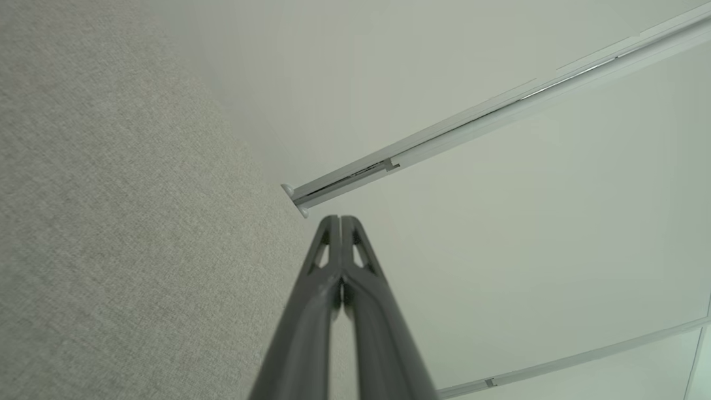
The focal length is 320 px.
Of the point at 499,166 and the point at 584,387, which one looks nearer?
the point at 499,166

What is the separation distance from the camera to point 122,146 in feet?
0.67

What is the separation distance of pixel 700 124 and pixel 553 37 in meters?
0.45

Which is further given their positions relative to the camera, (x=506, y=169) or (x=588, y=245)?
(x=588, y=245)

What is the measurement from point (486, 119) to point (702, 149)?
1.830ft

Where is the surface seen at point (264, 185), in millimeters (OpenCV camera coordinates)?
(-109, -17, 386)

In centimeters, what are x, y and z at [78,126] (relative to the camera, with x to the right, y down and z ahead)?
(-16.3, -4.3, 18.0)

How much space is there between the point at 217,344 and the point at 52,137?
0.15m

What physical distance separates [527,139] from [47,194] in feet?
2.68

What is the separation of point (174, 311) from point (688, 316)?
62.00 inches

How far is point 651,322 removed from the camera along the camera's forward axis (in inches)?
42.54

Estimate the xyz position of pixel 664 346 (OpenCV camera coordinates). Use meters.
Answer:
(1.135, 0.537, 1.139)

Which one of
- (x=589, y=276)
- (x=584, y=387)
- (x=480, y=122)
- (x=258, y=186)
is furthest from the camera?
(x=584, y=387)

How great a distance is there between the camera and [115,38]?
0.25 metres

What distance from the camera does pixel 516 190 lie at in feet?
2.66

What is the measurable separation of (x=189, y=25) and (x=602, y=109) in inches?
34.78

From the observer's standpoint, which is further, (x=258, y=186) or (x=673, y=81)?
(x=673, y=81)

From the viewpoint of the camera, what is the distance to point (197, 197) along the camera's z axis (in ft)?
0.82

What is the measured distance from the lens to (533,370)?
1.19 meters

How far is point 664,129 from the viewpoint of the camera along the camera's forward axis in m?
0.73

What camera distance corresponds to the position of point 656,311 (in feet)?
3.46

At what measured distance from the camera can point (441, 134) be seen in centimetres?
73.6

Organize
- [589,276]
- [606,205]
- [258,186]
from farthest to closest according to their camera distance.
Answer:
[589,276] > [606,205] > [258,186]
